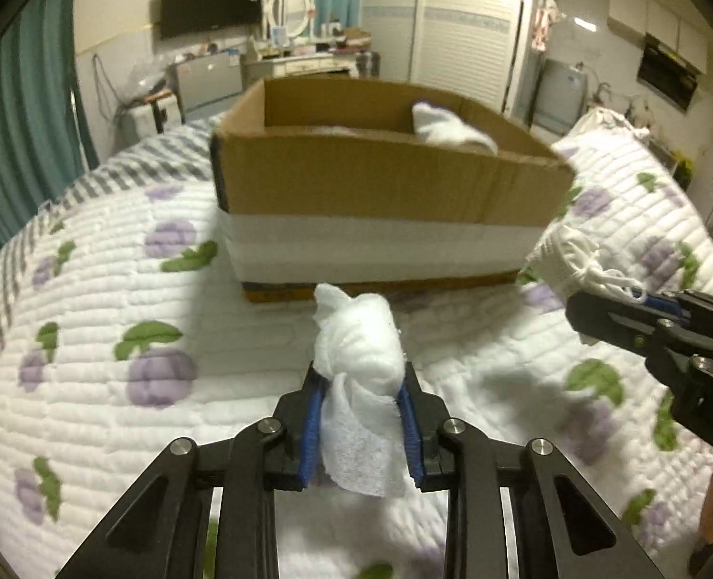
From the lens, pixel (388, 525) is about 10.1 centimetres away.
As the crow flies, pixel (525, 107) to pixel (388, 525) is 287.9 centimetres.
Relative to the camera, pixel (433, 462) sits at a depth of 6.7 centimetres.
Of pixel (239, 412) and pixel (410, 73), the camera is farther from pixel (410, 73).
